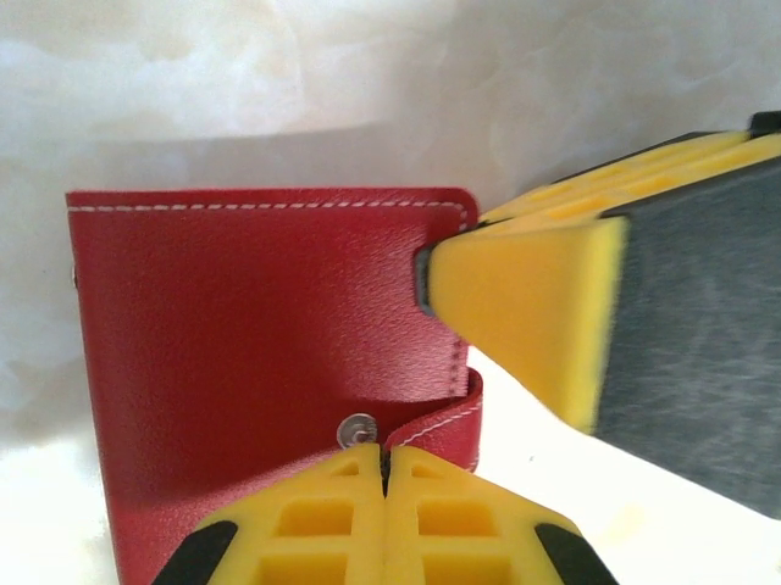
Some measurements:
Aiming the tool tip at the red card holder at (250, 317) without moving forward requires 2.7 cm to the left and 2.7 cm up.
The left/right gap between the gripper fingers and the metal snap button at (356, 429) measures 0.6 cm to the left.
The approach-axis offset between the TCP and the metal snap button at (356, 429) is 1.2 cm.
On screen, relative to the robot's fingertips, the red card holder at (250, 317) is higher.
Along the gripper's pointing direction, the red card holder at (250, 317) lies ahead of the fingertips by 1.3 cm.
